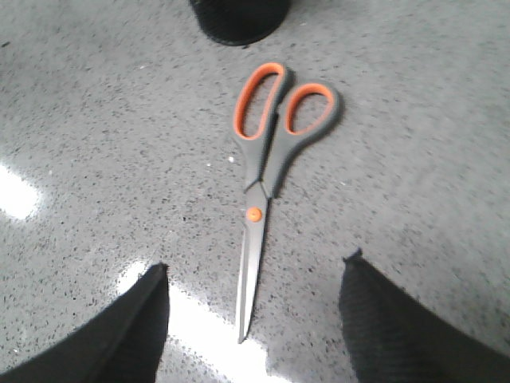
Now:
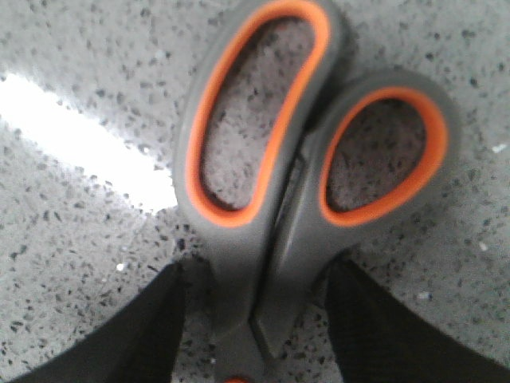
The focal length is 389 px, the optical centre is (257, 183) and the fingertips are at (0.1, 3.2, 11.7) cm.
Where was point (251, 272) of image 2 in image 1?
[259, 156]
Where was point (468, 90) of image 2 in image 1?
[340, 84]
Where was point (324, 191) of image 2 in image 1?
[288, 123]
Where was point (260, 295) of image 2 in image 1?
[263, 168]
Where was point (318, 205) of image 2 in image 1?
[285, 128]
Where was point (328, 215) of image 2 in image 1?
[289, 131]
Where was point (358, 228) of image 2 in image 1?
[302, 135]
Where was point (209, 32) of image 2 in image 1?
[239, 84]
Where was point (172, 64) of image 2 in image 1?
[226, 96]
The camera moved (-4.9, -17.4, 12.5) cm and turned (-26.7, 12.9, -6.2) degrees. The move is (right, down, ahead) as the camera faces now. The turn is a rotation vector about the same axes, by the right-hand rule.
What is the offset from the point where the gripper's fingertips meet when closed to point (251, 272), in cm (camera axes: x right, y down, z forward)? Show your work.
In image 1: (259, 156)
Lens distortion: small
Without the rotation = (259, 156) rotated by (26.7, -12.9, 6.2) degrees = (176, -57)
Shift in y = -57 - 272 = -329 px
Pixels from centre = -57 - 183 = -240 px
Depth = (focal length * move down - pixels from centre * move ahead) / shift = (389 * (-17.4) - (-240) * 12.5) / (-329) = (-6768.6 - (-3000)) / (-329) = -3768.6 / (-329) = 11.5 cm
Right of the camera = (x - centre x) * depth / focal length = (251 - 257) * 11.5 / 389 = -0.2 cm
Down from the camera = (y - centre y) * depth / focal length = (272 - 183) * 11.5 / 389 = 2.6 cm
Offset = (right, down, depth) - fingertips = (-0.2, 2.6, 11.5) - (0.1, 3.2, 11.7) = (-0.3, -0.6, -0.2) cm
Would closing now pinch that exact spot? yes
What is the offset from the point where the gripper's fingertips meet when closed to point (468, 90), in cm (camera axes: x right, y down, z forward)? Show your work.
In image 1: (340, 84)
Lens distortion: small
Without the rotation = (340, 84) rotated by (26.7, -12.9, 6.2) degrees = (284, -139)
Shift in y = -139 - 90 = -229 px
Pixels from centre = -139 - 183 = -322 px
Depth = (focal length * move down - pixels from centre * move ahead) / shift = (389 * (-17.4) - (-322) * 12.5) / (-229) = (-6768.6 - (-4025)) / (-229) = -2743.6 / (-229) = 12.0 cm
Right of the camera = (x - centre x) * depth / focal length = (468 - 257) * 12.0 / 389 = 6.5 cm
Down from the camera = (y - centre y) * depth / focal length = (90 - 183) * 12.0 / 389 = -2.9 cm
Offset = (right, down, depth) - fingertips = (6.5, -2.9, 12.0) - (0.1, 3.2, 11.7) = (6.4, -6.1, 0.3) cm
Would closing now pinch that exact spot? no
